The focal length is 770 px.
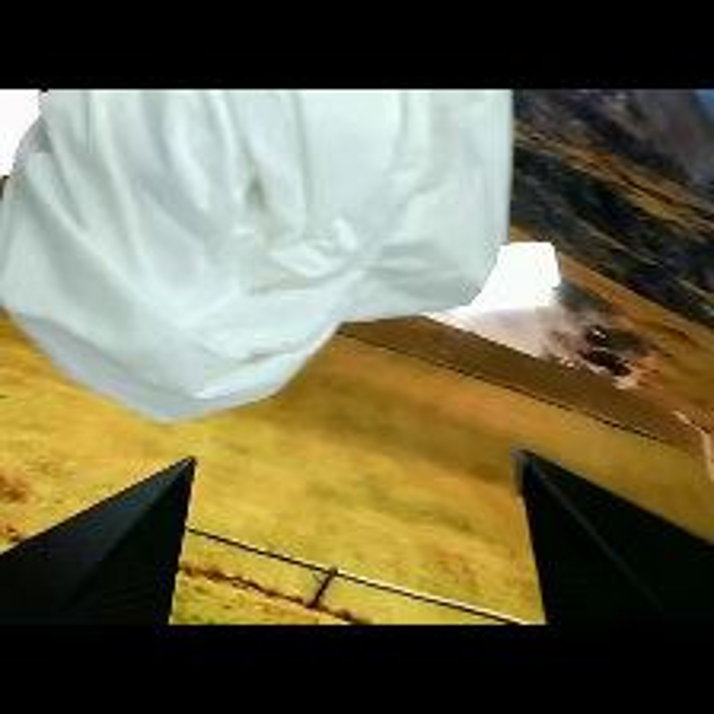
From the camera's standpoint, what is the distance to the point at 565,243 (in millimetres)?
522

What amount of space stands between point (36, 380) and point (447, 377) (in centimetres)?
25.2

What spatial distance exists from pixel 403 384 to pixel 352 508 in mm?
86

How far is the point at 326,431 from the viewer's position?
47.1cm

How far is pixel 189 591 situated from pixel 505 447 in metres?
0.21

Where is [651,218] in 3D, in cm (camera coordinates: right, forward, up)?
(22.4, 53.8, 10.6)

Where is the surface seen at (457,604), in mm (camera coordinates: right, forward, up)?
(73, 449, -138)

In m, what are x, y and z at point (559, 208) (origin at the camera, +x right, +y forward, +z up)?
(0.156, 0.527, 0.111)

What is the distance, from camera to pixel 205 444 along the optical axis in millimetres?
459

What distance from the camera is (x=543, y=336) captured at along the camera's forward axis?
50.9 cm

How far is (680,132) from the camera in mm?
558

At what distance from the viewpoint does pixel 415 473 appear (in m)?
0.47

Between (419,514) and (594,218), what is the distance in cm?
24.1

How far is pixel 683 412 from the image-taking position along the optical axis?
0.52 m

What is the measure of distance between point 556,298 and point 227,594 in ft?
0.94

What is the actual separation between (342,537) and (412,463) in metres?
0.06

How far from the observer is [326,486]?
46.2 cm

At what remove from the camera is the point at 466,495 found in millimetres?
473
